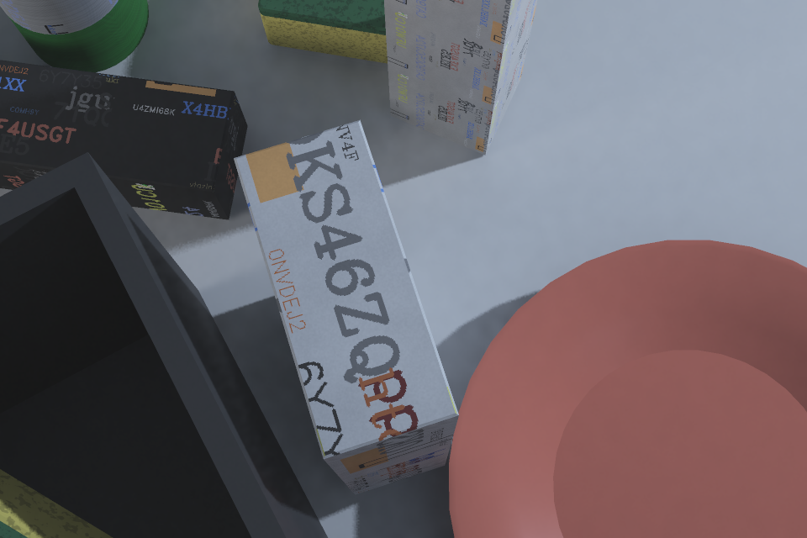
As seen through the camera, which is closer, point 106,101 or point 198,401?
point 198,401

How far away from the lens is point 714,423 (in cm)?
46.6

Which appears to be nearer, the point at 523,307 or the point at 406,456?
the point at 406,456

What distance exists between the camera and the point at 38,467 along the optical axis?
0.466m

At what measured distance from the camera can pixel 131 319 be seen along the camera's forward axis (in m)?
0.452

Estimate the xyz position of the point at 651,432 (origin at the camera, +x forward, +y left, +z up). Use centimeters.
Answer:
(46.6, -10.6, -7.0)

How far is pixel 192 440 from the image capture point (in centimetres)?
46.8

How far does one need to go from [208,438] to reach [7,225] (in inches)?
3.51

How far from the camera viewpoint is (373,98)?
0.512m

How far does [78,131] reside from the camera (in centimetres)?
46.6

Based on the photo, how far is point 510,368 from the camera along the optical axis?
18.10 inches

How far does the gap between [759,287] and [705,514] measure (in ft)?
0.325

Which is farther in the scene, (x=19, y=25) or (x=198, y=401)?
(x=19, y=25)

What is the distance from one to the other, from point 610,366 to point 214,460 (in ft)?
0.733

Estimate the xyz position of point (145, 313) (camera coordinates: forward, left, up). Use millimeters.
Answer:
(311, 74, -13)

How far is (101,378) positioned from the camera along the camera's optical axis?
0.476 m

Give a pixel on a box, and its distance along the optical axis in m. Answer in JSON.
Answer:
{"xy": [350, 308], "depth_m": 0.317}

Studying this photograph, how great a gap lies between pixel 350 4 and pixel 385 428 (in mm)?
242
